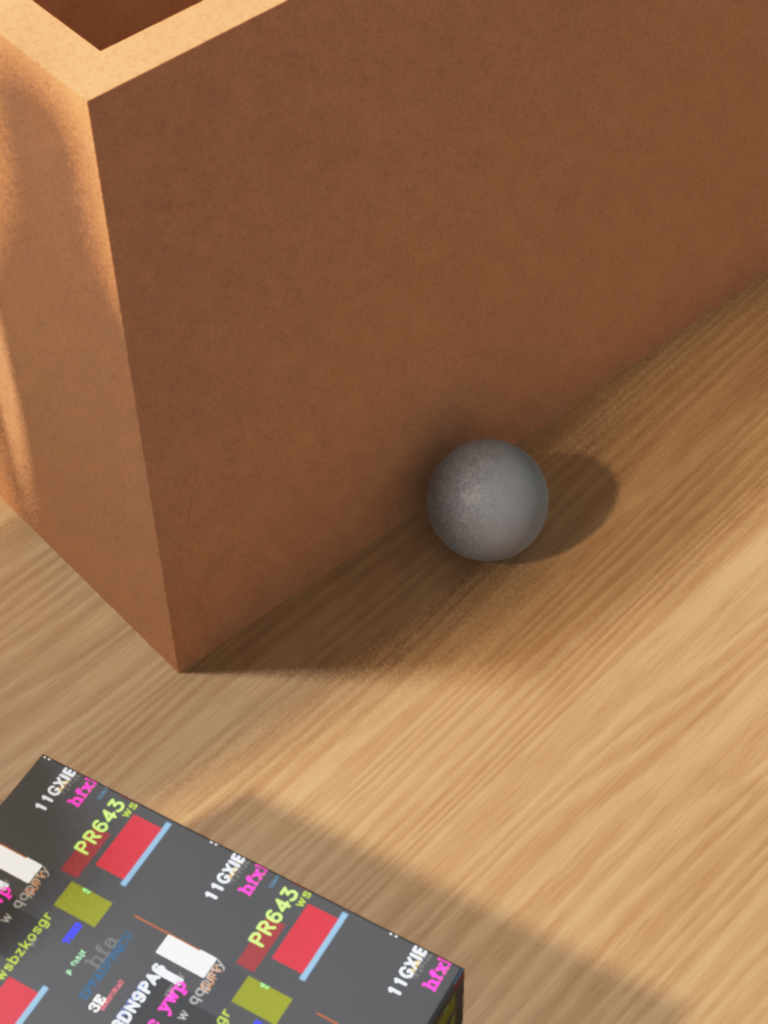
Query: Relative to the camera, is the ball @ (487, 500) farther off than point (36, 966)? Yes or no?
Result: yes
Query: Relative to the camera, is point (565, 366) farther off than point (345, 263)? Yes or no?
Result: yes
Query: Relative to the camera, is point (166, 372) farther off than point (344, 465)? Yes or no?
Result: no
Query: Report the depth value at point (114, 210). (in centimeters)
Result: 46.4cm.
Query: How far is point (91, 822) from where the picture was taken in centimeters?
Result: Close to 48.7cm.
